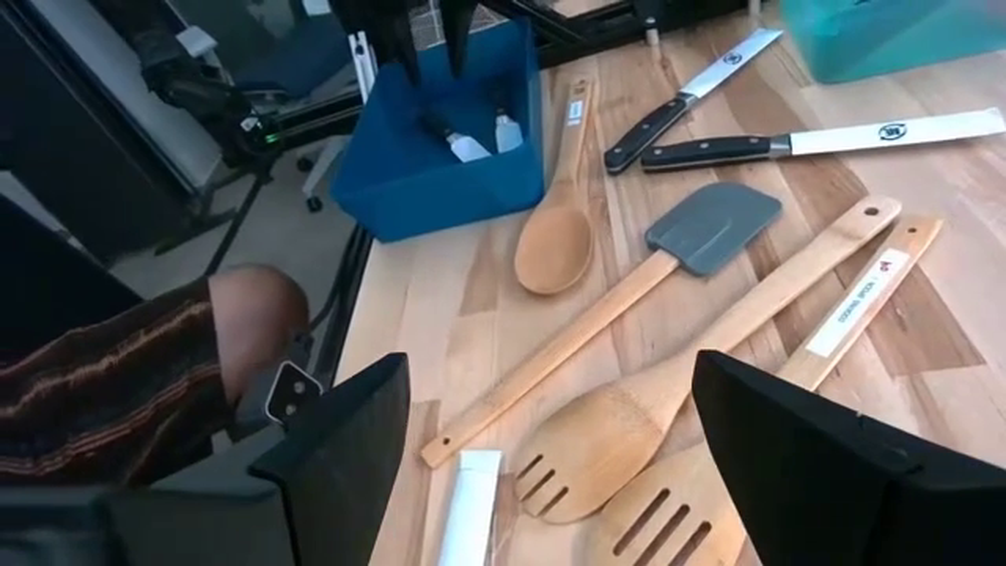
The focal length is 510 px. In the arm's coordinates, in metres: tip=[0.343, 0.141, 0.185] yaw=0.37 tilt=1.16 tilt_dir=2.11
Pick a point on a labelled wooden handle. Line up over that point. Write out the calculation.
Labelled wooden handle: pixel (811, 362)
Going straight down, the gripper lands: below the image
Gap right in the image ≈ 0.092 m
Gap up in the image ≈ 0.101 m
Image right, in the arm's axes = (cos(yaw), sin(yaw)) = (cos(0.37), sin(0.37)) = (0.932, 0.362)
Image up, in the arm's axes = (-sin(yaw), cos(yaw)) = (-0.362, 0.932)
Move = gap right × image right + gap up × image up = 0.092 × (0.932, 0.362) + 0.101 × (-0.362, 0.932) = (0.049, 0.127) m
Goal = tip + move = (0.343, 0.141) + (0.049, 0.127) = (0.392, 0.268) m
Length of the move = √(0.049² + 0.127²) = 0.136 m
Lined up before moving (within 0.02 m)? 0.136 ≥ 0.02, so no
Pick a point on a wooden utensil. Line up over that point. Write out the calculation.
Wooden utensil: pixel (591, 447)
Going straight down, the gripper lands: below the image
Gap right in the image ≈ -0.036 m
Gap up in the image ≈ 0.071 m
Image right, in the arm's axes = (cos(yaw), sin(yaw)) = (cos(0.37), sin(0.37)) = (0.932, 0.362)
Image up, in the arm's axes = (-sin(yaw), cos(yaw)) = (-0.362, 0.932)
Move = gap right × image right + gap up × image up = -0.036 × (0.932, 0.362) + 0.071 × (-0.362, 0.932) = (-0.059, 0.053) m
Goal = tip + move = (0.343, 0.141) + (-0.059, 0.053) = (0.284, 0.194) m
Length of the move = √((-0.059)² + 0.053²) = 0.079 m
Lined up before moving (within 0.02 m)? 0.079 ≥ 0.02, so no
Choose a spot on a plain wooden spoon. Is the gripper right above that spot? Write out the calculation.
Plain wooden spoon: pixel (554, 257)
Going straight down, the gripper lands: below the image
Gap right in the image ≈ -0.049 m
Gap up in the image ≈ 0.231 m
Image right, in the arm's axes = (cos(yaw), sin(yaw)) = (cos(0.37), sin(0.37)) = (0.932, 0.362)
Image up, in the arm's axes = (-sin(yaw), cos(yaw)) = (-0.362, 0.932)
Move = gap right × image right + gap up × image up = -0.049 × (0.932, 0.362) + 0.231 × (-0.362, 0.932) = (-0.129, 0.198) m
Goal = tip + move = (0.343, 0.141) + (-0.129, 0.198) = (0.214, 0.339) m
Length of the move = √((-0.129)² + 0.198²) = 0.236 m
Lined up (within 0.02 m)? 0.236 ≥ 0.02, so no
